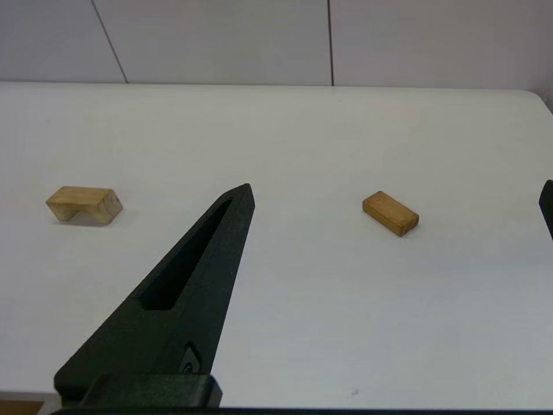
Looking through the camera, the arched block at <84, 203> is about 0.402 metres away.
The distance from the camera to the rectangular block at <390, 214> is 0.396 metres.
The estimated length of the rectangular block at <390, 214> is 0.060 metres.
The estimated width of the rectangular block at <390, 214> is 0.032 metres.
